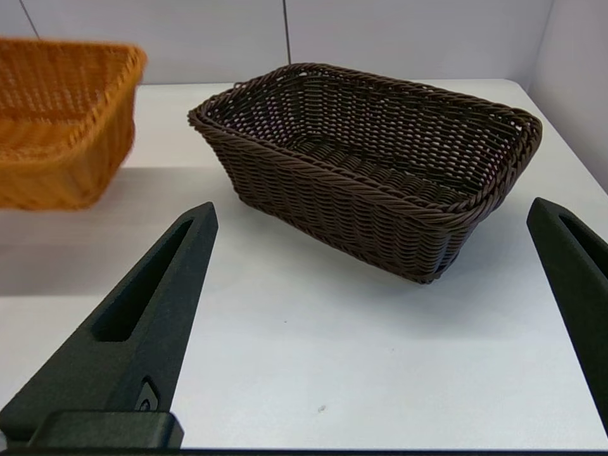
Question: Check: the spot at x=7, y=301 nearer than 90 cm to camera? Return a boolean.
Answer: true

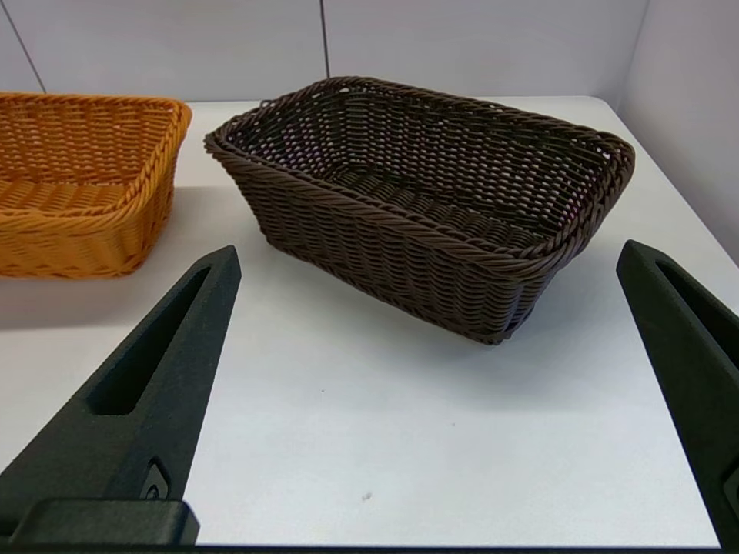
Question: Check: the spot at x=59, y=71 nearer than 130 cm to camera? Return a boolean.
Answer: true

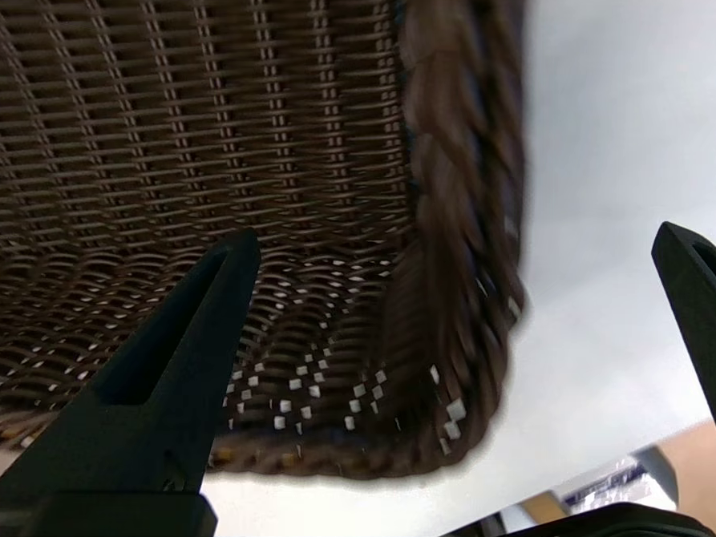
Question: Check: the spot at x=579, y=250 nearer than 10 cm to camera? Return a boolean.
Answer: false

